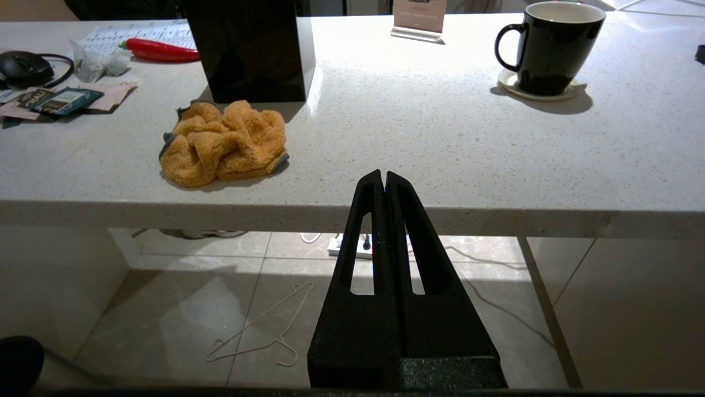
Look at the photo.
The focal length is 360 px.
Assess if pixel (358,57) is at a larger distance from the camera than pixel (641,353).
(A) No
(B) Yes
A

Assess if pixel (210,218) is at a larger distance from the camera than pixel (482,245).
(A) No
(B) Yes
A

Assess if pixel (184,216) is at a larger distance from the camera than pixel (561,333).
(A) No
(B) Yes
A

